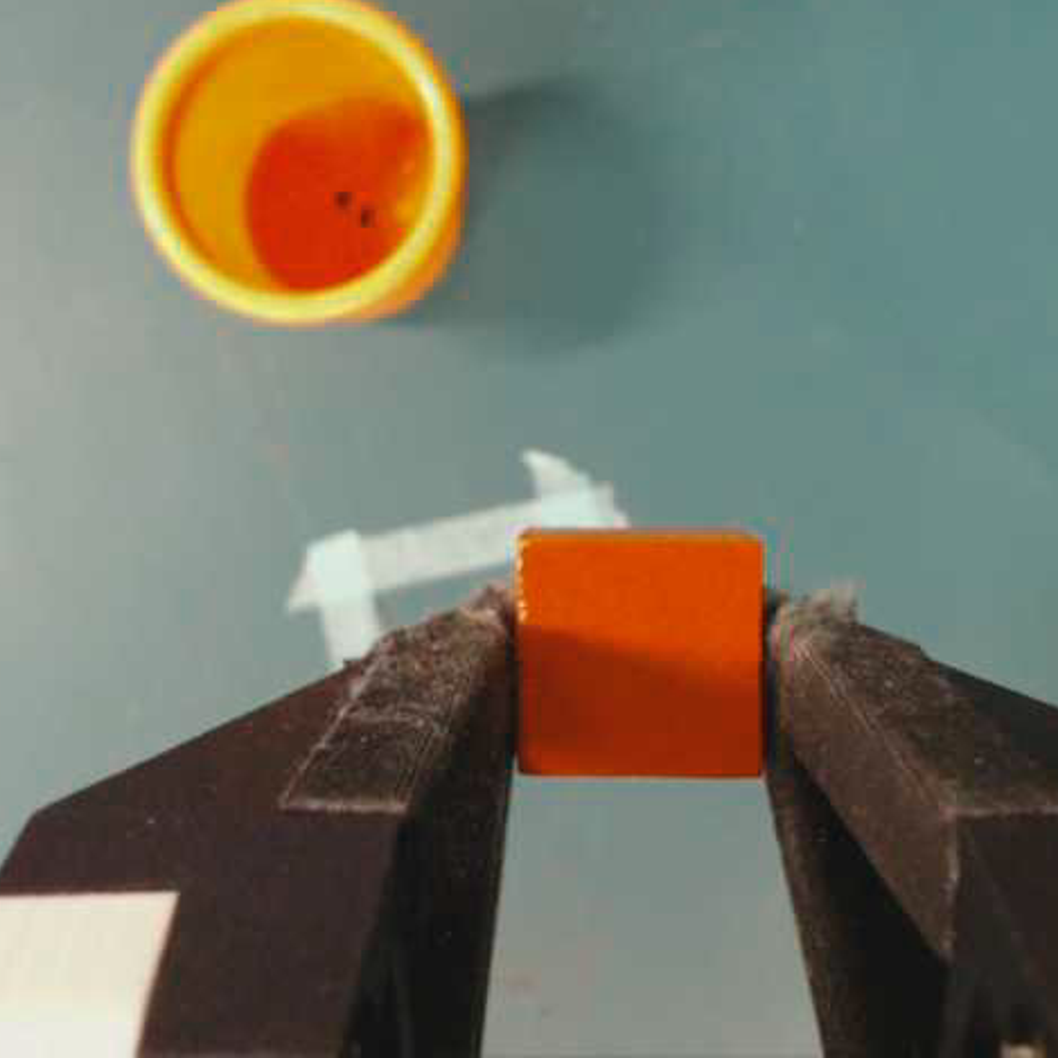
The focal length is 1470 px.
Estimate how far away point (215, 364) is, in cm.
27.8
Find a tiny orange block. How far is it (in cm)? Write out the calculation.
Location: (639, 623)
Opposite edges: (639, 531), (639, 774)
Apparent size = 774 - 531 = 243 px
Physical size ≈ 2.2 cm
Distance from the camera = focal length * physical size / apparent size = 1470 * 2.2 / 243 = 13.3 cm
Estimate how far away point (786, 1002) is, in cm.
28.2
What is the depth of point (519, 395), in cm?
27.6
